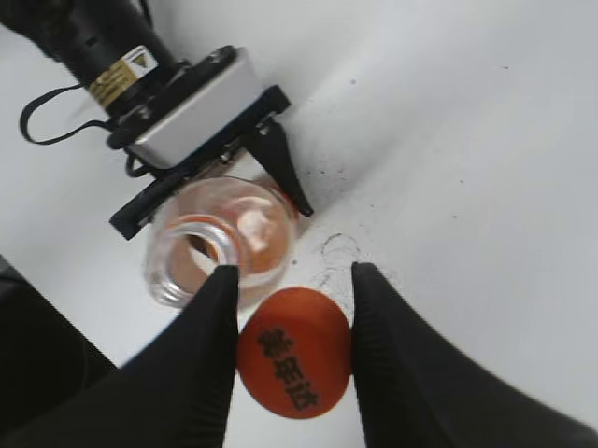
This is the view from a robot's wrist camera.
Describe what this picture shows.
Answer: A round orange-red object with white characters sits between two dark gripper fingers above a white surface, with a black and white mechanical device and a clear rounded item at the upper left.
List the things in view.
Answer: Gripper fingers, round orange-red object, black and white device, clear rounded item, black cable, white surface
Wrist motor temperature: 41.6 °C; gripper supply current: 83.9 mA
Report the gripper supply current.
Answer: The gripper supply current is 83.9 mA.
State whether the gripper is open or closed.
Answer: Partly open, around an object
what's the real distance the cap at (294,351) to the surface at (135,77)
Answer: Approximately 22.0 cm.
